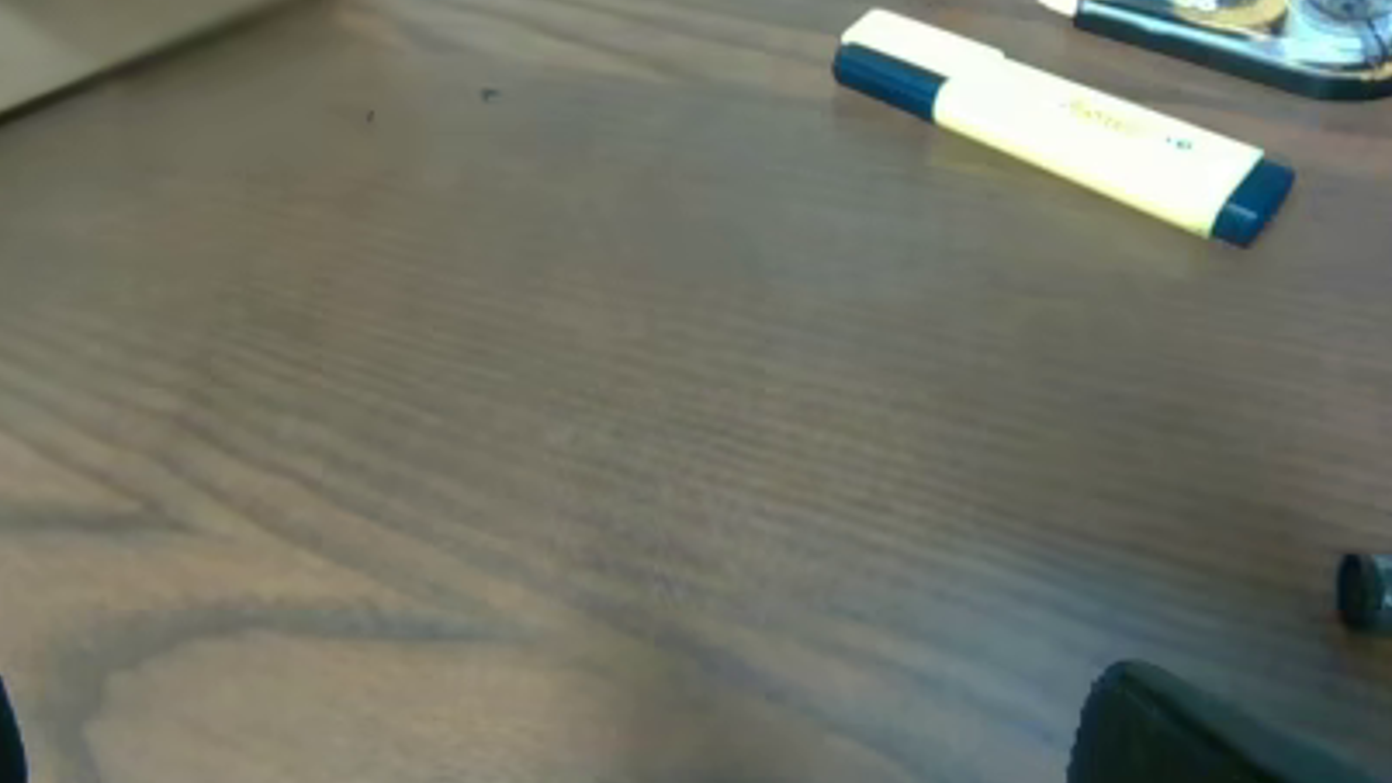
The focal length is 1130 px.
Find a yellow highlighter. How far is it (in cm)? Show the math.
Location: (1179, 171)
Endpoints: (843, 45), (1277, 210)
Apparent size = sqrt((1277 - 843)^2 + (210 - 45)^2) = 464 px
Physical size ≈ 11.5 cm
Depth = focal length * physical size / apparent size = 1130 * 11.5 / 464 = 28.0 cm
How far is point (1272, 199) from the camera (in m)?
0.258
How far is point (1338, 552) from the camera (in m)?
0.216
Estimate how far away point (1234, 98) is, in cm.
29.7
